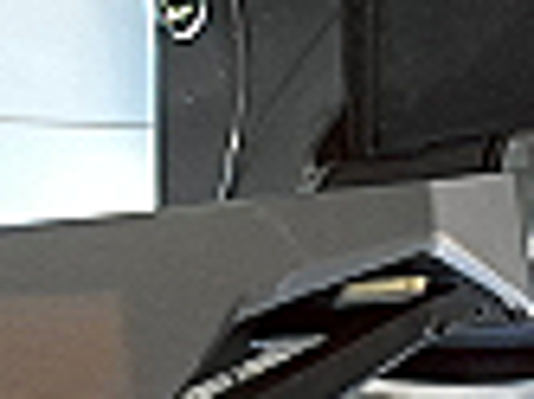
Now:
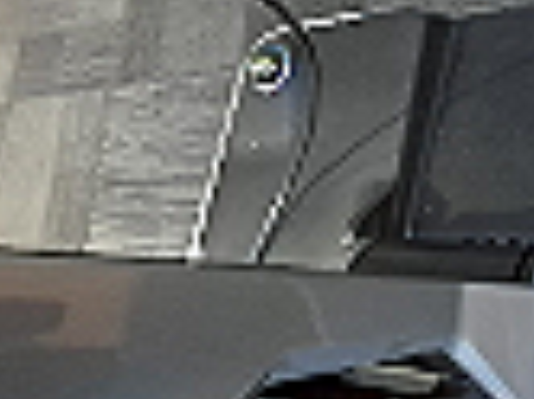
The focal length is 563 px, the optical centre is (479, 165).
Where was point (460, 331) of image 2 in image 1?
[436, 228]
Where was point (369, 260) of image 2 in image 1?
[336, 183]
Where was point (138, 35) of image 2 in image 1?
hidden
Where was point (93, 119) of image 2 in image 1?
hidden
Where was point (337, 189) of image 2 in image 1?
[288, 123]
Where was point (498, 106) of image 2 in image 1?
[433, 1]
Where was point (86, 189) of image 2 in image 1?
hidden
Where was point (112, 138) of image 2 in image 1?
hidden
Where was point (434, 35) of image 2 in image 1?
out of view
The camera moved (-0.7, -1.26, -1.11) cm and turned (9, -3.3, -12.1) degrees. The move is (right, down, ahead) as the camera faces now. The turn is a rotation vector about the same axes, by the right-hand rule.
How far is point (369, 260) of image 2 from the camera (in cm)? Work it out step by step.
In image 1: (336, 183)
Lens distortion: small
Without the rotation = (336, 183) rotated by (-9, 3.3, 12.1) degrees = (358, 244)
Parallax in y = 244 - 260 = -16 px
Pixels from centre = 244 - 165 = 79 px
Depth = (focal length * move down - pixels from centre * move ahead) / parallax = (563 * (-1.26) - 79 * (-1.11)) / (-16) = (-709.38 - (-87.69)) / (-16) = -621.69 / (-16) = 38.9 cm
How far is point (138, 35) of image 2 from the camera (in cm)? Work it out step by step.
In image 1: hidden, so can't triangulate
Depth by eye ≈ 112.8 cm
